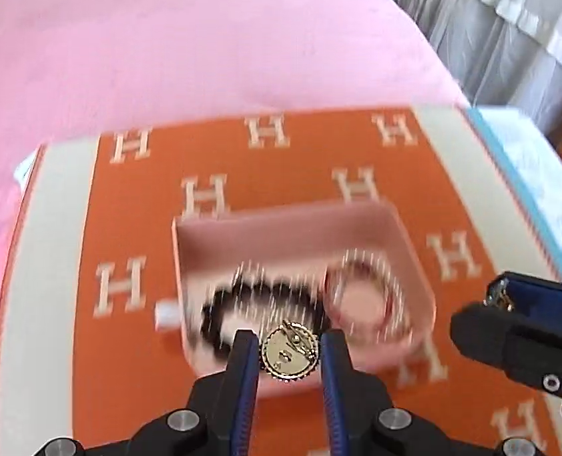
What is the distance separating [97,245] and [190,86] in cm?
44.3

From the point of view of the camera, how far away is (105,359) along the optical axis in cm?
28.4

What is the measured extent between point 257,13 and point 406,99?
43.9cm

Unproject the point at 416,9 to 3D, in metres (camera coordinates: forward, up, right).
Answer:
(1.580, 0.982, 0.597)

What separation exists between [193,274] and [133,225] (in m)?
0.081

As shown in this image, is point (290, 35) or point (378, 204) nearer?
point (378, 204)

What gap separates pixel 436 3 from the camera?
1.437 meters

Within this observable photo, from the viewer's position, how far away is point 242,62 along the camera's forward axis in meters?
0.750

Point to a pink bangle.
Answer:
[369, 295]

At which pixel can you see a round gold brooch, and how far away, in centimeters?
[289,353], 12.3 centimeters

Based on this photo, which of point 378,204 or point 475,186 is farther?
point 475,186

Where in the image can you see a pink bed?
[169, 31]

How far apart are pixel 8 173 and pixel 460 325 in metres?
0.680

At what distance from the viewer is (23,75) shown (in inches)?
28.55

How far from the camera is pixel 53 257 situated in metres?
0.333

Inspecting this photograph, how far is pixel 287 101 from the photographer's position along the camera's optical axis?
68.1 centimetres

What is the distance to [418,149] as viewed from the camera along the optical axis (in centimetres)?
44.0

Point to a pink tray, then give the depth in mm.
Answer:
[202, 238], 318 mm

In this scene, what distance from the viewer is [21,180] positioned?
1.374 ft

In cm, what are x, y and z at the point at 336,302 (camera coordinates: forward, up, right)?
(31.7, -5.8, 4.3)

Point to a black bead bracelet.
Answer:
[262,295]

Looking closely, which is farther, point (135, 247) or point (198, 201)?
point (198, 201)
